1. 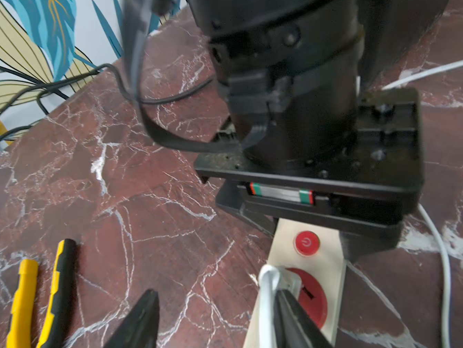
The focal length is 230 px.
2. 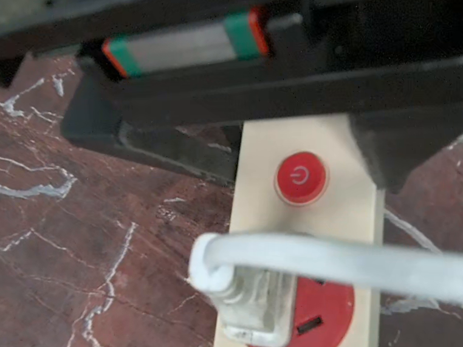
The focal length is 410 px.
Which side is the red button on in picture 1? right
